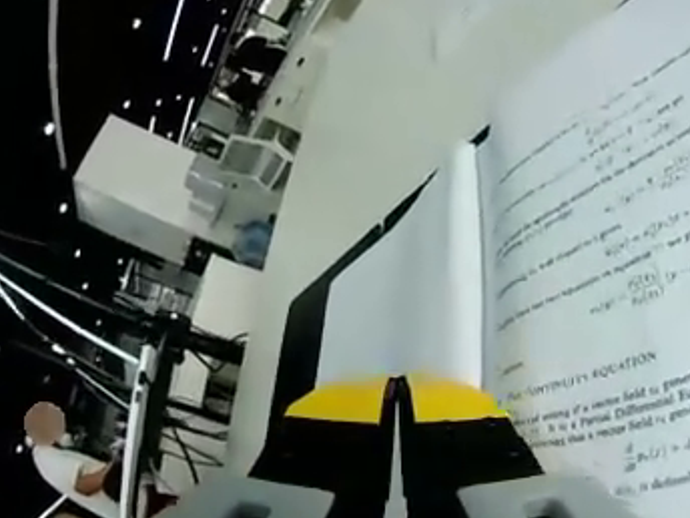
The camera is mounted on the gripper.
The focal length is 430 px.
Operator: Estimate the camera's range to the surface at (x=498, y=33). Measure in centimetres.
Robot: The depth is 22.0 cm.
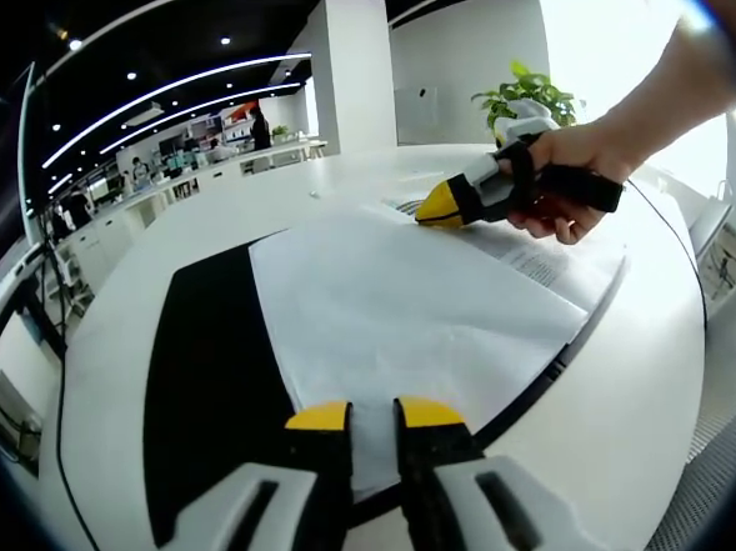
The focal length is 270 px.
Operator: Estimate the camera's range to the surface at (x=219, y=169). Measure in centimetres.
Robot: The depth is 185.0 cm.
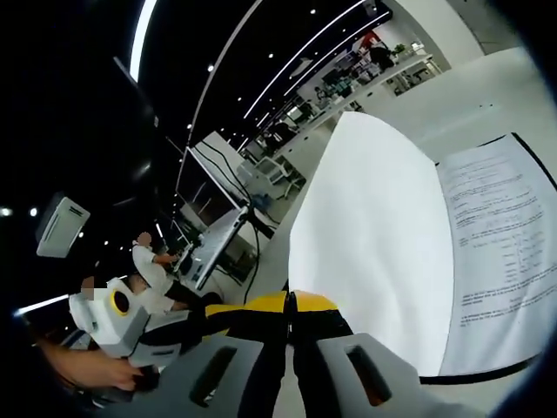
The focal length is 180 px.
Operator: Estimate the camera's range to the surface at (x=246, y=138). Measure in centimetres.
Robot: The depth is 528.1 cm.
